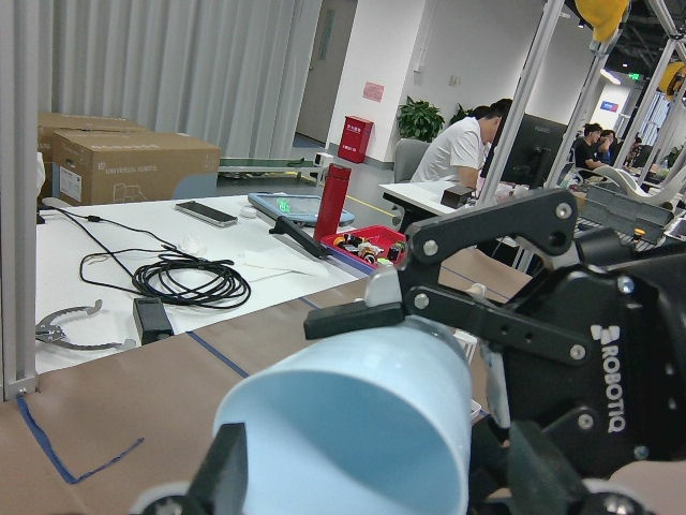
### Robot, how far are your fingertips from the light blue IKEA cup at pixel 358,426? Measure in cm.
1.3 cm.

